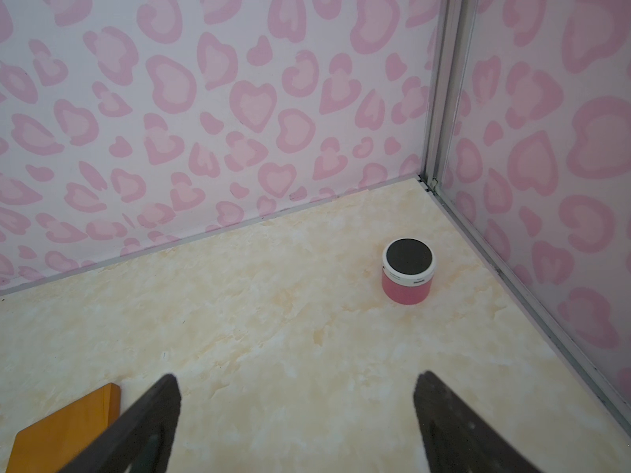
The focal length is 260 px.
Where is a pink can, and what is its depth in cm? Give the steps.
Location: (408, 255)
Edges: (408, 304), (410, 238)
Span in the image = sqrt((410 - 408)**2 + (304 - 238)**2) = 66 px
True span ~ 7.9 cm
Distance from the camera = focal length * true span / span in the image = 260 * 7.9 / 66 = 31.1 cm
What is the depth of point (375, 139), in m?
0.48
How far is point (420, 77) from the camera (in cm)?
42.3
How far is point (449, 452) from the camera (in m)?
0.07
